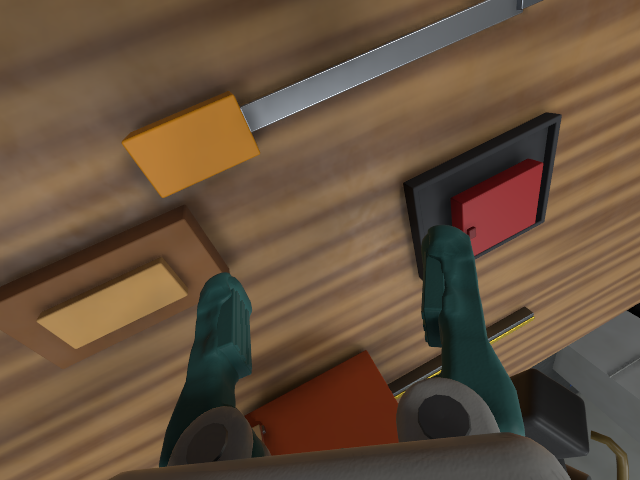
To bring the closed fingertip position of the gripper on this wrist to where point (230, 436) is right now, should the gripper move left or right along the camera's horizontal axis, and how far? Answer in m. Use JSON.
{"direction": "left", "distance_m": 0.024}

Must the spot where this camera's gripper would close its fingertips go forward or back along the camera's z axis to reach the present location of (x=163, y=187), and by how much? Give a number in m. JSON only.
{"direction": "forward", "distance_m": 0.117}

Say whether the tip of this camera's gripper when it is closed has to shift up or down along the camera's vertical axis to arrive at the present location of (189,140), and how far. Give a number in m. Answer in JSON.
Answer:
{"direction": "up", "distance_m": 0.090}

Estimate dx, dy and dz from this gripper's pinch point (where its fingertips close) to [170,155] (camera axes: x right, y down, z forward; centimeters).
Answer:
(-12.0, -7.8, 10.8)

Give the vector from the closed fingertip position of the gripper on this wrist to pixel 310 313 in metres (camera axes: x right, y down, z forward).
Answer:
(-0.018, 0.091, 0.295)

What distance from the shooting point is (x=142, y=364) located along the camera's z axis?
36.2 centimetres

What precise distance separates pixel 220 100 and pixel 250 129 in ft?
0.141

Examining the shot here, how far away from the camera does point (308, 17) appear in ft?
0.807

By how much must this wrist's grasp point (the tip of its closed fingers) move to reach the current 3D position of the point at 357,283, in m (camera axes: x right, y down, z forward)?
(0.049, 0.049, 0.297)

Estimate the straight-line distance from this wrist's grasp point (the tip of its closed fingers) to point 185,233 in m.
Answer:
0.190

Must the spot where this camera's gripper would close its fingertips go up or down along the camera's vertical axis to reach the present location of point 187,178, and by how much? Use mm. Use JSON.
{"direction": "up", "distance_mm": 63}

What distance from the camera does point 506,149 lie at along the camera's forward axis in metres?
0.375

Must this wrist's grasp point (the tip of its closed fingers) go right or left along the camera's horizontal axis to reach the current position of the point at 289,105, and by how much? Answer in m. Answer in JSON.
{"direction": "left", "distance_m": 0.031}

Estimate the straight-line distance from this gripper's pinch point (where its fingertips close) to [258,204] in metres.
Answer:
0.207

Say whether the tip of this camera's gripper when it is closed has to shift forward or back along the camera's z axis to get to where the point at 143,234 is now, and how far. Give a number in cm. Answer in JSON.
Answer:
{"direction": "forward", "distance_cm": 13.5}

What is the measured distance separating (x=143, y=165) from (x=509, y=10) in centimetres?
36.9

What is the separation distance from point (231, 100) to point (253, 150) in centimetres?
4.1

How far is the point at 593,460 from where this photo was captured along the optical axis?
3718 millimetres

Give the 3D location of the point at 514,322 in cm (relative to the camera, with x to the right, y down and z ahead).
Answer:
(39.6, 16.8, 60.2)

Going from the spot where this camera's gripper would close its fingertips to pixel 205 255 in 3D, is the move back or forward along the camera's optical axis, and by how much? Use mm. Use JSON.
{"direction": "forward", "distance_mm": 159}
